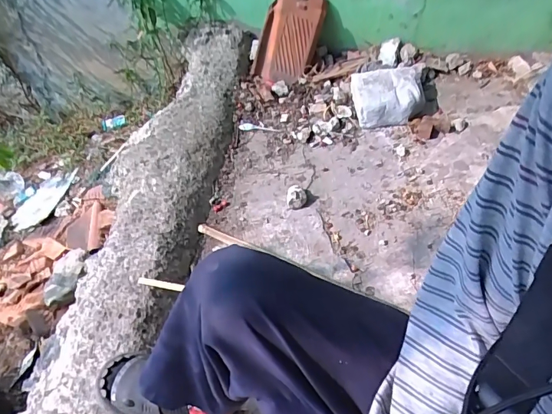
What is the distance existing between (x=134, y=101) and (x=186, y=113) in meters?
0.910

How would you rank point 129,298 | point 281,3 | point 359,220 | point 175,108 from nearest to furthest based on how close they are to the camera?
1. point 129,298
2. point 359,220
3. point 281,3
4. point 175,108

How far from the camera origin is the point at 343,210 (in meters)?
1.247

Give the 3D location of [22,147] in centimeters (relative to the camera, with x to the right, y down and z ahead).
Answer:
(-136.6, -32.0, 230.1)

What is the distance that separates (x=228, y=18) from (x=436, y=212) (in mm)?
1229

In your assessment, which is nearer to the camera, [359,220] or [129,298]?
[129,298]

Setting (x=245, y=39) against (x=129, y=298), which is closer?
(x=129, y=298)

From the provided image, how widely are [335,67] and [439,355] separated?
138.7cm

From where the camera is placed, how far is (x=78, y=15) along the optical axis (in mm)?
2126

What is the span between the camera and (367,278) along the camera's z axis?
108.3 cm

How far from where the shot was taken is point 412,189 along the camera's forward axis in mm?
1264

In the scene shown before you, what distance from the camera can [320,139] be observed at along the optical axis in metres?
1.445

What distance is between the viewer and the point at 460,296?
41.6cm

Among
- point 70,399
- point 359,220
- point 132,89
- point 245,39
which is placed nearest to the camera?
point 70,399

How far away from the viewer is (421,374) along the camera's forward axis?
1.462 ft

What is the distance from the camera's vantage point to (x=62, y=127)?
240.5cm

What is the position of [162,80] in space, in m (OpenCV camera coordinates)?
(-0.555, -0.618, 2.080)

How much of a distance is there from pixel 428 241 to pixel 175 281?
26.20 inches

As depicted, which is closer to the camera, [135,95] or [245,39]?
[245,39]

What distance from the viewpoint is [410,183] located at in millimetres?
1285

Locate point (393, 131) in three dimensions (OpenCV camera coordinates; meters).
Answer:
(0.396, -0.254, 1.435)

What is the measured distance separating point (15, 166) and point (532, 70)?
8.009ft

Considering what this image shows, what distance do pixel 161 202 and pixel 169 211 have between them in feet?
0.153
